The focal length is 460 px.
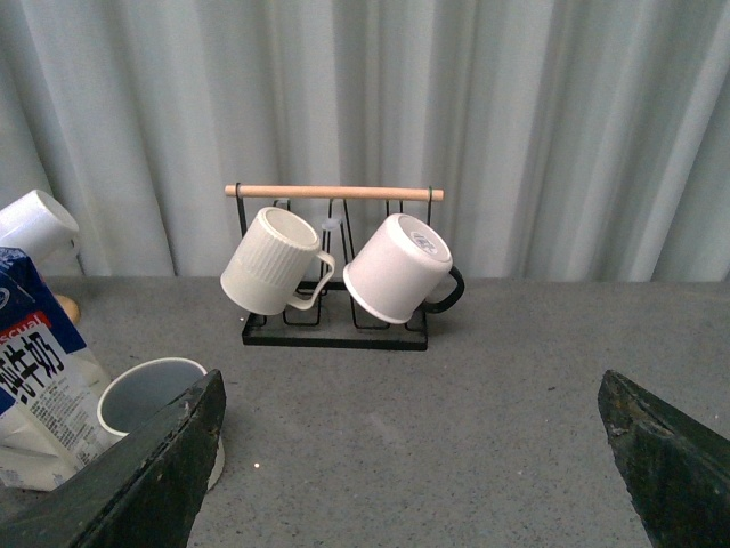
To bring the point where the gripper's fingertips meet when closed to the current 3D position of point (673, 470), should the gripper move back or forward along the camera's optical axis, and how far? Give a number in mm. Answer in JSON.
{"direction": "back", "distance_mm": 23}

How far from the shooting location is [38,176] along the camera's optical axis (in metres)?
0.619

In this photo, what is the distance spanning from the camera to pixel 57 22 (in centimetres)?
51.0

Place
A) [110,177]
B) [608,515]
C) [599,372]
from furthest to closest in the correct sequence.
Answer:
[110,177] → [599,372] → [608,515]

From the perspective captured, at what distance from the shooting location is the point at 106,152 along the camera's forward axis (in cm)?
59.3

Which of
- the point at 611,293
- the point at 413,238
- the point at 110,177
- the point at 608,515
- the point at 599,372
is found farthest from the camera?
the point at 611,293

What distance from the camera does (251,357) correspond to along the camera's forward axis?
53.7 centimetres

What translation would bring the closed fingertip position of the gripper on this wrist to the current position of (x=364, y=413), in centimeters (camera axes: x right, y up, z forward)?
(-0.9, -11.4, 36.2)

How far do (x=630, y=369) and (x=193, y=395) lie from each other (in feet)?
1.832

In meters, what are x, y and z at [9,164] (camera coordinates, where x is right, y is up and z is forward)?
(-0.471, 0.151, 0.595)

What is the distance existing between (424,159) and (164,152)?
0.357 metres

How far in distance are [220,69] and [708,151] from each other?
65.6cm

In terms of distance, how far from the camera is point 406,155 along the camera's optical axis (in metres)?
0.627

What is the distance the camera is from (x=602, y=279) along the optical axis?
0.727 metres

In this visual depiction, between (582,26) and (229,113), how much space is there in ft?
1.486

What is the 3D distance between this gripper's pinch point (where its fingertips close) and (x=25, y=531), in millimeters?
67

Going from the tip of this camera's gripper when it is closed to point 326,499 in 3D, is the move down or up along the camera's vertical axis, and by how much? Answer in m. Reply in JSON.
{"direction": "down", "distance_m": 0.163}

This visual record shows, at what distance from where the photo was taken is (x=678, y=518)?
7.7cm

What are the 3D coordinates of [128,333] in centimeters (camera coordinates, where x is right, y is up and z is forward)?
(-30.3, -7.0, 57.7)

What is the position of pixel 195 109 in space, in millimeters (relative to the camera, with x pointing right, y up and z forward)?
(-217, 218, 577)

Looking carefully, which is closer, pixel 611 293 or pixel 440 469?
pixel 440 469

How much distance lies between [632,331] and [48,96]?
80.4 centimetres

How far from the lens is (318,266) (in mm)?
594

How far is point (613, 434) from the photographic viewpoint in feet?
0.307

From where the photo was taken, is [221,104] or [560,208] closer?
[221,104]

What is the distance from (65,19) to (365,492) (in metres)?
0.598

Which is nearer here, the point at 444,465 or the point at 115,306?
the point at 444,465
